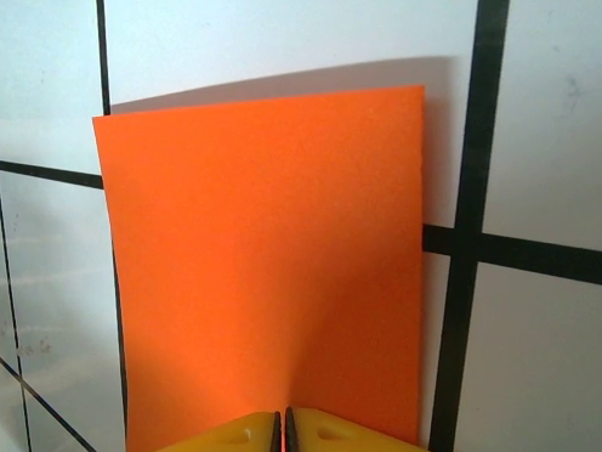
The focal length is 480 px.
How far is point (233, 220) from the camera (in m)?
0.095
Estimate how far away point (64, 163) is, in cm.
15.1
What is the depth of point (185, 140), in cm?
10.0
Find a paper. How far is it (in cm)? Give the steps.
Pixel: (266, 216)
Edge pixels: (258, 101), (282, 408)
Apparent span = sqrt((282 - 258)^2 + (408 - 101)^2) = 308 px
Actual span ≈ 5.9 cm
Distance from the camera = focal length * actual span / apparent span = 480 * 5.9 / 308 = 9.2 cm
